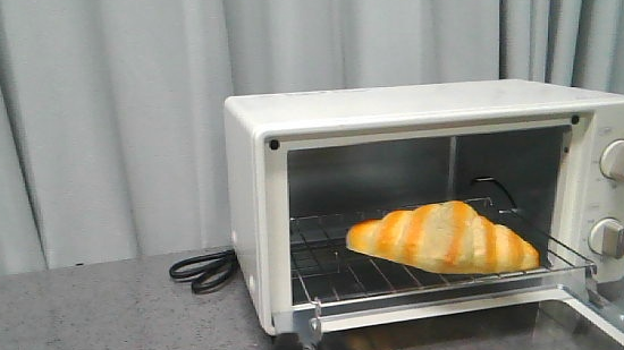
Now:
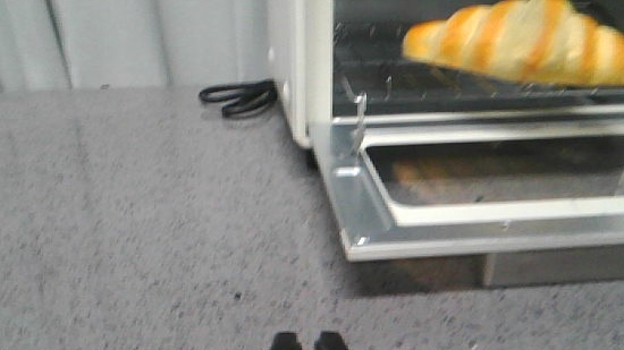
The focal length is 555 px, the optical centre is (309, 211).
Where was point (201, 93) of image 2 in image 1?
[171, 269]
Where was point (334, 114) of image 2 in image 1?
[294, 302]
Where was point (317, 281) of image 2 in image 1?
out of view
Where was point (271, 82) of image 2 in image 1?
[234, 253]
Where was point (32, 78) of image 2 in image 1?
[11, 262]
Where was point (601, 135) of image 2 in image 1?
[511, 304]
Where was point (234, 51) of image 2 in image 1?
[197, 221]
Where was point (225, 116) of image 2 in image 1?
[193, 291]
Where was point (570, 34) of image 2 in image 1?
[474, 237]
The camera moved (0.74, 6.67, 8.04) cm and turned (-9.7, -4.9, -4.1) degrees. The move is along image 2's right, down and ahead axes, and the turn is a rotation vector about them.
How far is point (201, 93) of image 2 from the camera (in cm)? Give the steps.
In image 1: (171, 269)
Lens distortion: small
Corrected for the turn = (171, 269) rotated by (9.7, 4.9, 4.1) degrees = (220, 166)
Parallax in y = 166 - 93 = 73 px
Pixels from centre = 166 - 211 = -45 px
Depth = (focal length × move down - pixels from centre × move ahead) / parallax = (555 × 6.67 - (-45) × 8.04) / 73 = (3701.85 - (-361.8)) / 73 = 4063.65 / 73 = 55.7 cm
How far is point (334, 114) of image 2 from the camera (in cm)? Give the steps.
In image 1: (294, 302)
Lens distortion: small
Corrected for the turn = (294, 302) rotated by (9.7, 4.9, 4.1) degrees = (338, 208)
Parallax in y = 208 - 114 = 94 px
Pixels from centre = 208 - 211 = -3 px
Depth = (focal length × move down - pixels from centre × move ahead) / parallax = (555 × 6.67 - (-3) × 8.04) / 94 = (3701.85 - (-24.12)) / 94 = 3725.97 / 94 = 39.6 cm
